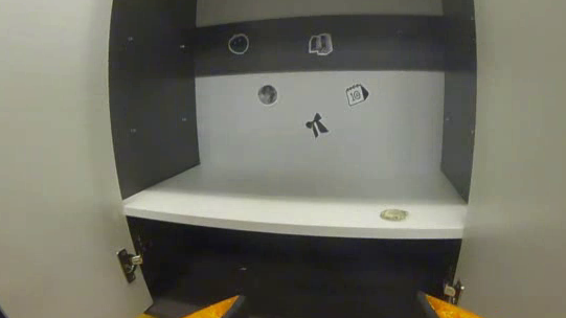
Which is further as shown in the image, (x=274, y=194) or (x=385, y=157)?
(x=385, y=157)

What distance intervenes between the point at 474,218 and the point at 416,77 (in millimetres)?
353

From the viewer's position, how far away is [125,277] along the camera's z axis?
42.3 centimetres

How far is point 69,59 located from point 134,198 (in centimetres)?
24.9

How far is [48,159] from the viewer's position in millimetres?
315

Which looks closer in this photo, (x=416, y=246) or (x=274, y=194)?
(x=274, y=194)

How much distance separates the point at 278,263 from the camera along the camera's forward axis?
0.60m

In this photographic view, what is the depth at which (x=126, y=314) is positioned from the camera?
407mm

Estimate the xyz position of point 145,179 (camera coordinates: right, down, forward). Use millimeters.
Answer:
(-227, 37, 518)

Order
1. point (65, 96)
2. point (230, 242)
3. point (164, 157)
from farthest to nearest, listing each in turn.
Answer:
point (230, 242), point (164, 157), point (65, 96)

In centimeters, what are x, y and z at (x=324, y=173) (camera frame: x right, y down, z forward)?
(7.9, 3.1, 63.1)

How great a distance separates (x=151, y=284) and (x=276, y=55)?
20.05 inches

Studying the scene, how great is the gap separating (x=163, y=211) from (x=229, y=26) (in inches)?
16.98

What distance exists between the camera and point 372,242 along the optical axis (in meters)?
0.61

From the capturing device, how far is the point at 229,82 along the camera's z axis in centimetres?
64.7

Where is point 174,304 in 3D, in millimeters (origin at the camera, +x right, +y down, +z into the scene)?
(-181, 260, 467)

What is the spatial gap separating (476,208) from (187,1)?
25.35 inches

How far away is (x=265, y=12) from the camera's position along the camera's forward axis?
59.7cm

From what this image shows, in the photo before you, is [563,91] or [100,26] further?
[100,26]

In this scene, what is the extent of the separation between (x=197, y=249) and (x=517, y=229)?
57.5cm

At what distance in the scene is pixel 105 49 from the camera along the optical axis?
1.281ft

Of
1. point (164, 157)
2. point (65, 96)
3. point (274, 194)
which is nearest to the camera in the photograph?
point (65, 96)

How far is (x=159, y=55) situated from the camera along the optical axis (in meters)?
0.53
